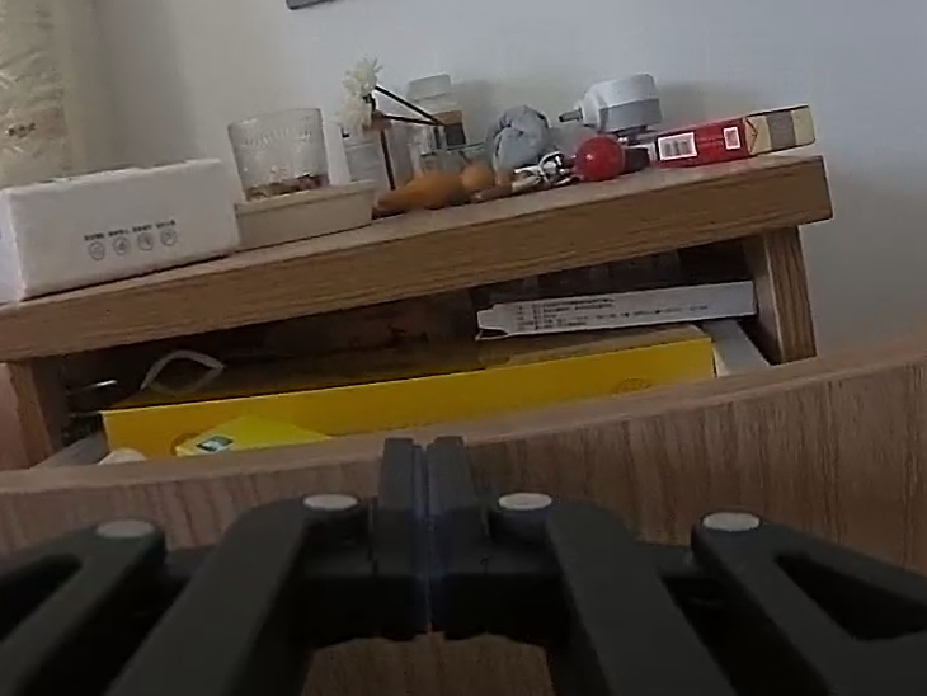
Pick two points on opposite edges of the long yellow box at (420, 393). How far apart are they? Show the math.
True size ≈ 27.2 cm
Opposite edges: (107, 433), (715, 356)
Size in the image = √((715 - 107)² + (433 - 356)²) = 613 px
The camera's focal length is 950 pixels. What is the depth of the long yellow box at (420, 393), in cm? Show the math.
Depth = focal length · true size / size in the image = 950 · 27.2 / 613 = 42.2 cm
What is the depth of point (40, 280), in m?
0.458
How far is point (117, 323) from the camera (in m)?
0.404
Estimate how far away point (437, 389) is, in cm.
39.6
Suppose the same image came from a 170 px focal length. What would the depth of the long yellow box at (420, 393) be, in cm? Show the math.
Depth = focal length · true size / size in the image = 170 · 27.2 / 613 = 7.5 cm
